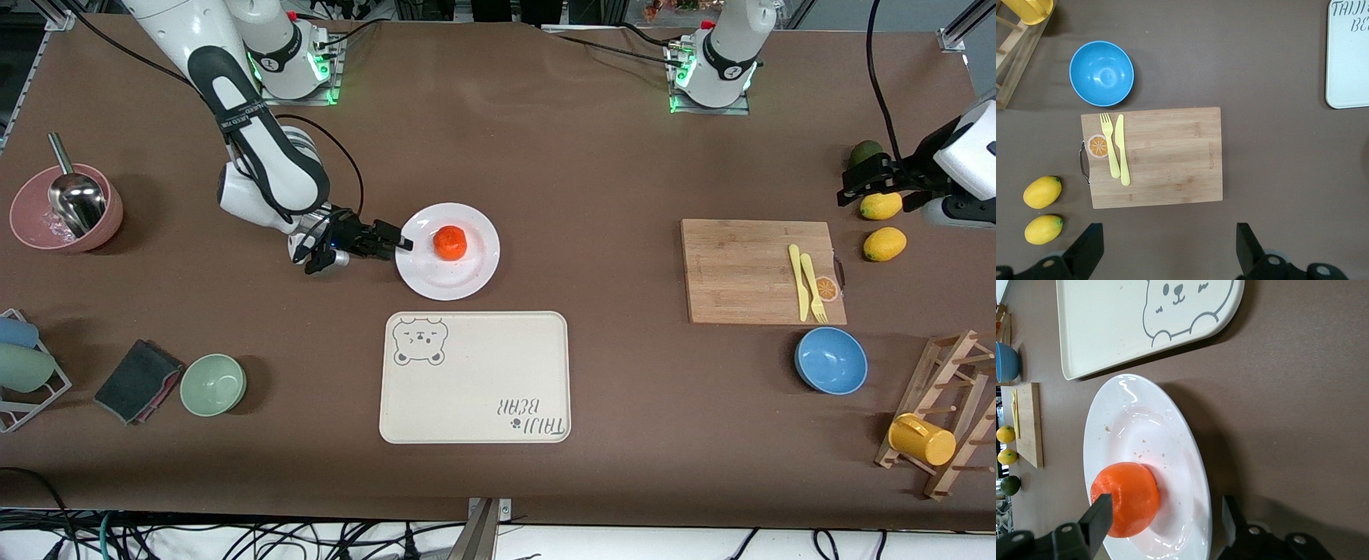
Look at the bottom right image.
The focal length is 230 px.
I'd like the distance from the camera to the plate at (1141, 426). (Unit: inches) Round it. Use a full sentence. Looking through the camera, the plate at (1141, 426) is about 10 in away.
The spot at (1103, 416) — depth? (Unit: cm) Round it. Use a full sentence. The estimated depth of the spot at (1103, 416) from the camera is 27 cm.
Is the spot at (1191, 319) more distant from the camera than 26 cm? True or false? False.
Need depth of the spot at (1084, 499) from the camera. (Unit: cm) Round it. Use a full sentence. The spot at (1084, 499) sits 42 cm from the camera.
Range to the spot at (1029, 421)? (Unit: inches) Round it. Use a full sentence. Relative to the camera, the spot at (1029, 421) sits at a depth of 25 in.
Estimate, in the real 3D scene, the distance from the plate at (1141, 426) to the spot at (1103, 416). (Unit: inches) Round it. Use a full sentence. A straight line from the plate at (1141, 426) to the spot at (1103, 416) would be 2 in long.
